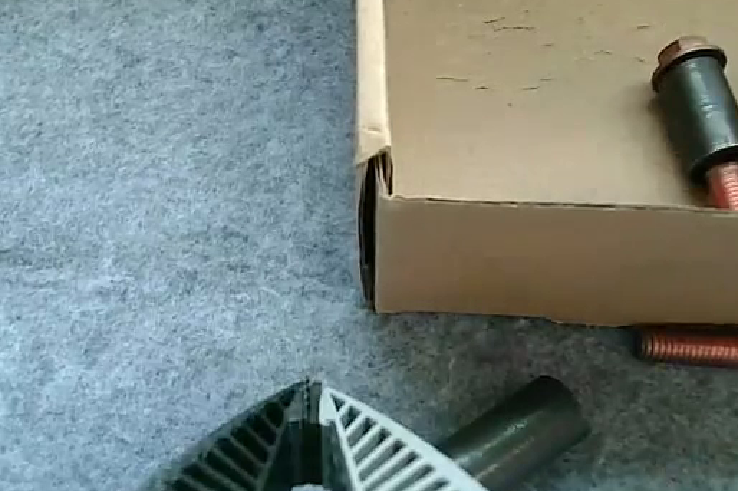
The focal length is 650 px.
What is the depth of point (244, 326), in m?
0.169
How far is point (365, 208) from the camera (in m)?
0.130
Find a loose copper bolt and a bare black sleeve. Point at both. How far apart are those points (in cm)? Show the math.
Loose copper bolt: at (711, 348), depth ≈ 15.7 cm
Bare black sleeve: at (517, 434), depth ≈ 14.4 cm
Gap across the image ≈ 5.3 cm
Depth gap = 15.7 - 14.4 = 1.3 cm
Distance = sqrt(gap across the image^2 + depth gap^2) = sqrt(5.3^2 + 1.3^2) = 5.5 cm
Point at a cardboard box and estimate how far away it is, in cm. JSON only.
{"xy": [531, 260], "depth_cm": 13.6}
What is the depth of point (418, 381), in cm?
16.1
